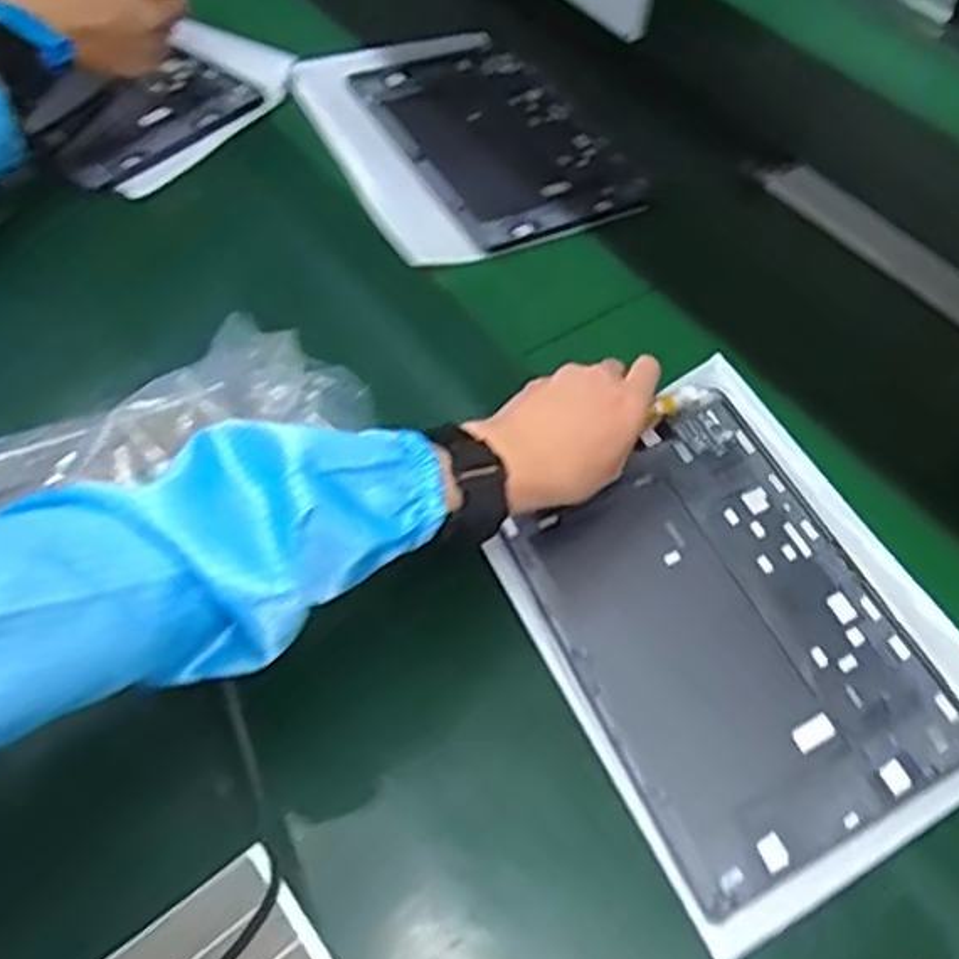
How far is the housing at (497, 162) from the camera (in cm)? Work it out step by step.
Opposite edges: (349, 78), (647, 201)
True size ≈ 27.1 cm
Size in pixels = √((647 − 349)² + (201 − 78)²) = 322 px
Focal length ≈ 950 px
Depth = focal length × true size / size in pixels = 950 × 27.1 / 322 = 80.0 cm
